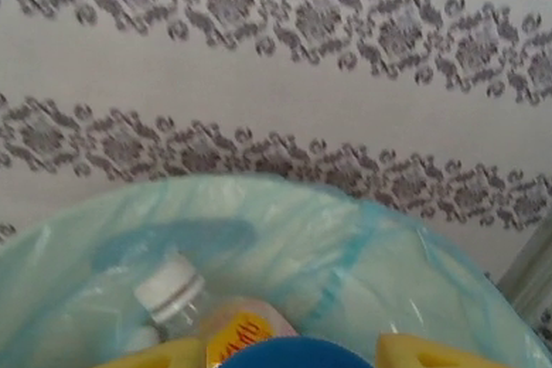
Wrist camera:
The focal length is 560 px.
**Question:** distance camera the white cap near column 174, row 283
(Unit: centimetres)
**Answer:** roughly 26.5cm

**Question:** how big is the white cap near column 174, row 283 lengthwise
(Unit: centimetres)
**Answer:** roughly 3.1cm

